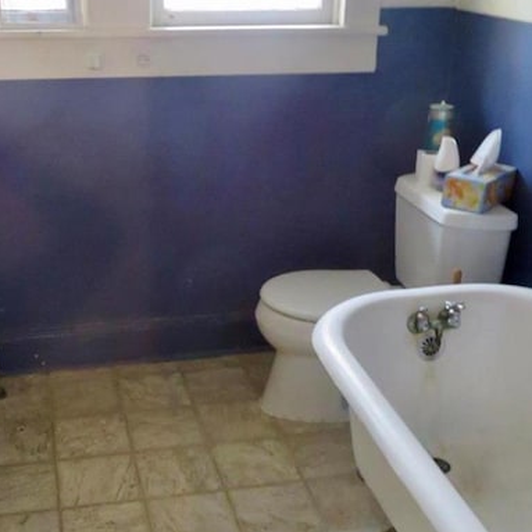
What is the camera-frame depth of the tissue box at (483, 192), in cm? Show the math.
Edges: (442, 189), (514, 189)
Physical size across the view ≈ 20.2 cm
Size in pixels = 514 - 442 = 72 px
Focal length ≈ 820 px
Distance from the camera = focal length * physical size / size in pixels = 820 * 20.2 / 72 = 230.1 cm
